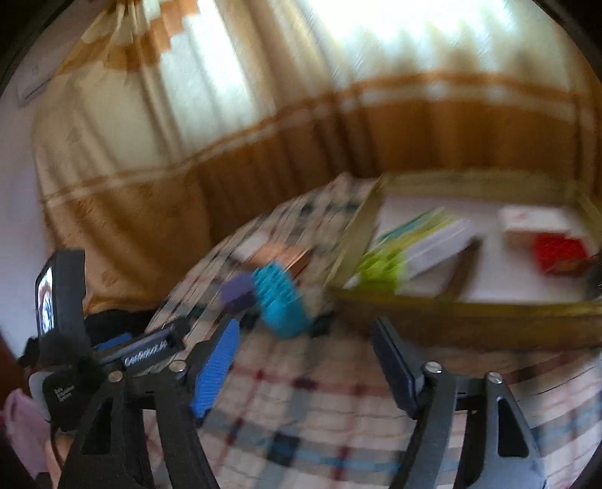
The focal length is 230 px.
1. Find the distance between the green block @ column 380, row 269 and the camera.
6 inches
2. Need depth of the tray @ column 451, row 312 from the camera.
4 inches
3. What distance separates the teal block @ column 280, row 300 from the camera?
7 inches
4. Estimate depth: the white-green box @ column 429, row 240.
6 inches
